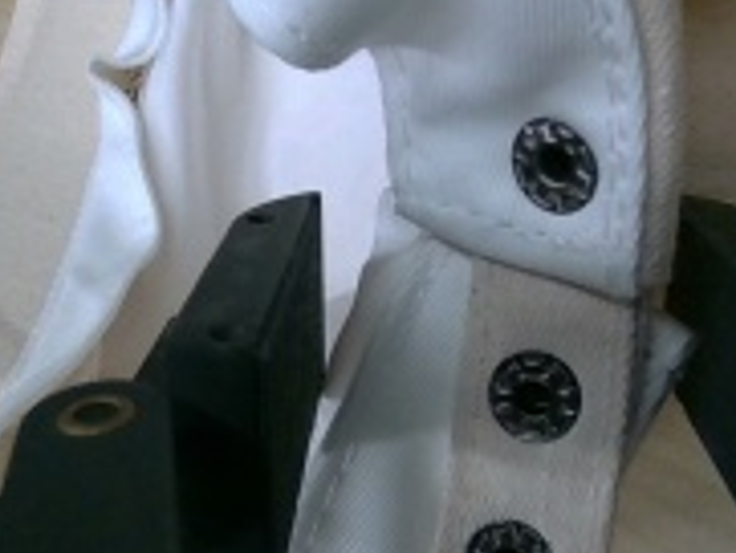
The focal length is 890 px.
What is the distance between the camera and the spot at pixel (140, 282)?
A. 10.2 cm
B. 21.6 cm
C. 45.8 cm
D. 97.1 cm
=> B
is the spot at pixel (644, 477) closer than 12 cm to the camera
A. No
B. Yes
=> A
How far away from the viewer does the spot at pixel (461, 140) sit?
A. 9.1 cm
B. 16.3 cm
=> A
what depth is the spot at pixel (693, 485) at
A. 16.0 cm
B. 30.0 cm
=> A
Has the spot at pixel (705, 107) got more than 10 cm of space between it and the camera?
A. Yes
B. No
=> A
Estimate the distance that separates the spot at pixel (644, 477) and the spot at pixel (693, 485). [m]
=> 0.009 m
